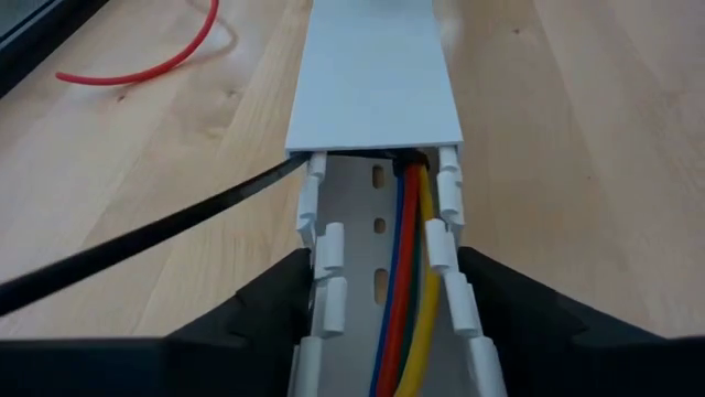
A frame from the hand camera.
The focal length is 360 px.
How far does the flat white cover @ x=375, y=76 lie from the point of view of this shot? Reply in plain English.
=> The distance between the lens and the flat white cover @ x=375, y=76 is 12.5cm.
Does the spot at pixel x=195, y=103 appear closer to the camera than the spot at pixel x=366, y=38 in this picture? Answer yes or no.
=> no
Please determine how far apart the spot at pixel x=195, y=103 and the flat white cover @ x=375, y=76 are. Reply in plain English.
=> The spot at pixel x=195, y=103 and the flat white cover @ x=375, y=76 sit about 12.9cm from each other.
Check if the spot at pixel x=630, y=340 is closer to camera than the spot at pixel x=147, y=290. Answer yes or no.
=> yes
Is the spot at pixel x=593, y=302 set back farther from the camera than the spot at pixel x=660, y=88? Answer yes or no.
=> no
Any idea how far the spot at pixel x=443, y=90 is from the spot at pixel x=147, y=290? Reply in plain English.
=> In the real scene, the spot at pixel x=443, y=90 and the spot at pixel x=147, y=290 are separated by 13.3cm, point to point.
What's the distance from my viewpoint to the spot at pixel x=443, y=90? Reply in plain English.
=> The z-distance from the camera to the spot at pixel x=443, y=90 is 11.9cm.
